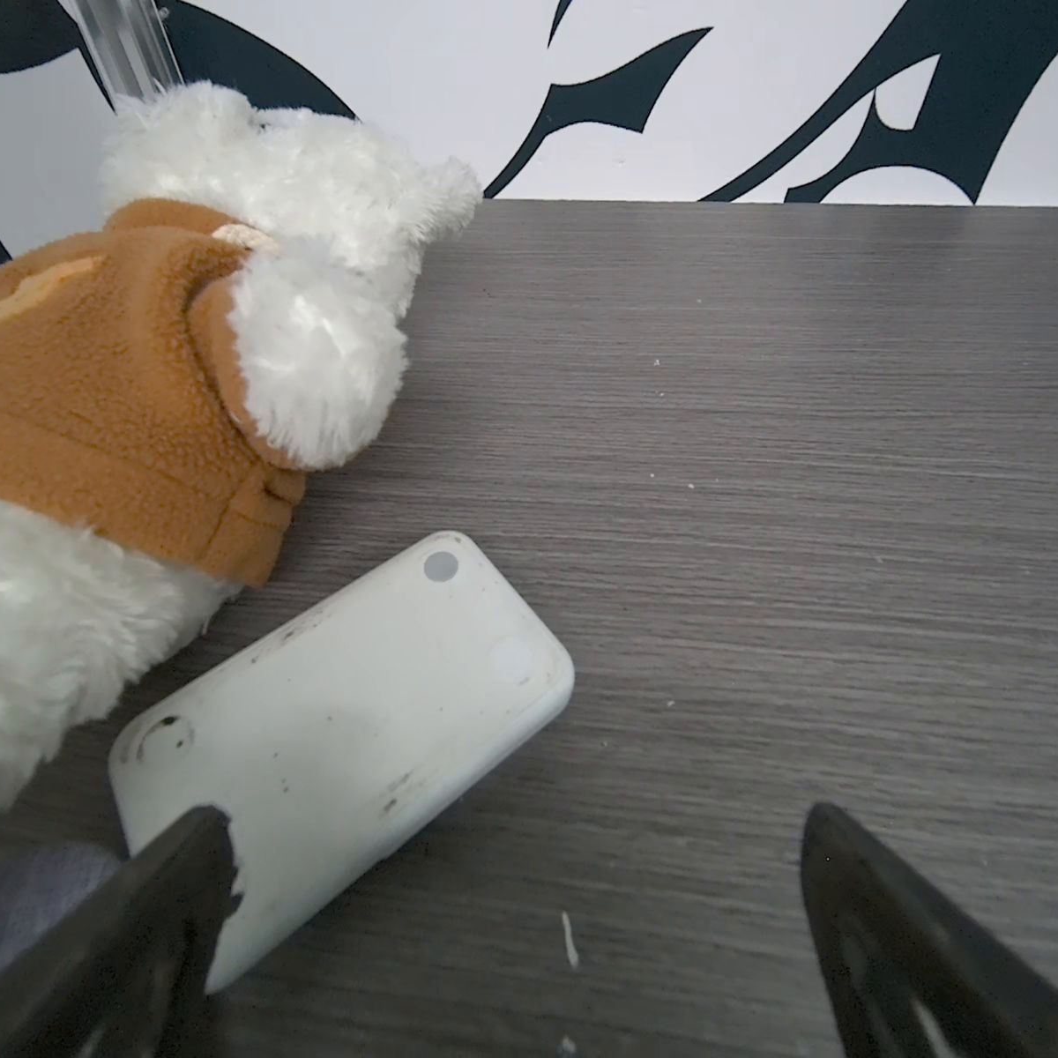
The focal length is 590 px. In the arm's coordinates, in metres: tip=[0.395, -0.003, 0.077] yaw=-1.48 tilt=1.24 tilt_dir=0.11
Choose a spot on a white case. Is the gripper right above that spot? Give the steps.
White case: pixel (340, 729)
Where the gripper would land: (511, 932)
Gap right in the image ≈ -0.042 m
Gap up in the image ≈ 0.035 m
Image right, in the arm's axes = (cos(yaw), sin(yaw)) = (cos(-1.48), sin(-1.48)) = (0.091, -0.996)
Image up, in the arm's axes = (-sin(yaw), cos(yaw)) = (0.996, 0.091)
Move = gap right × image right + gap up × image up = -0.042 × (0.091, -0.996) + 0.035 × (0.996, 0.091) = (0.031, 0.045) m
New position = tip + move = (0.395, -0.003) + (0.031, 0.045) = (0.426, 0.042) m
Length of the move = √(0.031² + 0.045²) = 0.055 m
Lined up (within 0.02 m)? 0.055 ≥ 0.02, so no
